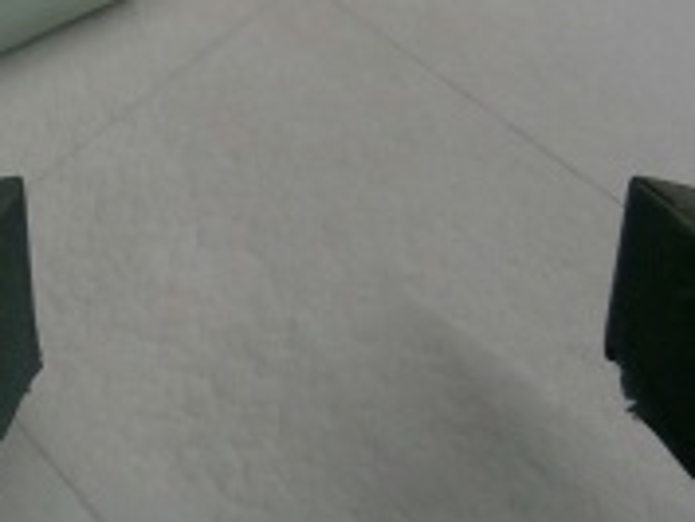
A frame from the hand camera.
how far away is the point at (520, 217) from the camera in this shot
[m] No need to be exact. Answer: roughly 0.14 metres
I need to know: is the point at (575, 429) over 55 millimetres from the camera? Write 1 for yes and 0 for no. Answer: 1
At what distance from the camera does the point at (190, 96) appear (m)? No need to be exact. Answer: roughly 0.15 metres
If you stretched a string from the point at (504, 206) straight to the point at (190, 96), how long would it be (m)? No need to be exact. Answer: roughly 0.06 metres
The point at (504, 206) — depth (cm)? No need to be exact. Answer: roughly 15 centimetres
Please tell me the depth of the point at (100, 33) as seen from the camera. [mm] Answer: roughly 153 millimetres
